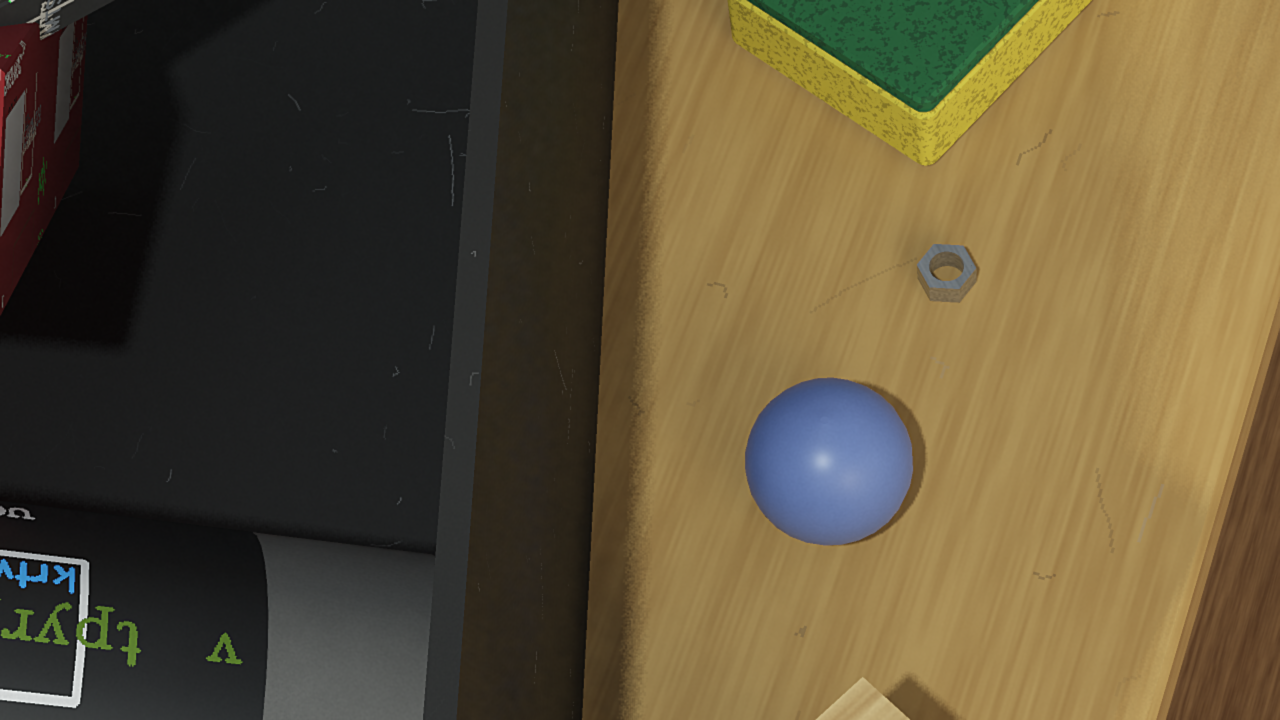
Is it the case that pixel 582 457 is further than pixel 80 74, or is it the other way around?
pixel 80 74

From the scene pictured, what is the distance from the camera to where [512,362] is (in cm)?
69.0

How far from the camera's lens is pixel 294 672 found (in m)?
0.688

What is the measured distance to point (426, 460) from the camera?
0.832 metres

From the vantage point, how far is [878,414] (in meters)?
0.789

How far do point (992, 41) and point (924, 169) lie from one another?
1.52 inches

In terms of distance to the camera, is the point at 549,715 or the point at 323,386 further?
the point at 323,386

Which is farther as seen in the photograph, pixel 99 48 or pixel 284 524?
pixel 99 48

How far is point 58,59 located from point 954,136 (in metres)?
0.226

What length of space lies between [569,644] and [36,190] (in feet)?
0.535

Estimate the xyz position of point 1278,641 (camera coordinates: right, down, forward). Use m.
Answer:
(0.314, 0.138, 1.661)

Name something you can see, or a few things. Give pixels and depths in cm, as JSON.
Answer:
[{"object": "ball", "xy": [828, 461], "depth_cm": 78.1}]

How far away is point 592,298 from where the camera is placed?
2.724ft

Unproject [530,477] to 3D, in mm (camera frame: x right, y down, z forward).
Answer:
(-23, 25, 714)

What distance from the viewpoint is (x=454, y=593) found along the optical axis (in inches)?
24.56

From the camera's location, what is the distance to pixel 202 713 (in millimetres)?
680

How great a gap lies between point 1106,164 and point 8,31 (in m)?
0.282

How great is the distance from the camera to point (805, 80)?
875 millimetres
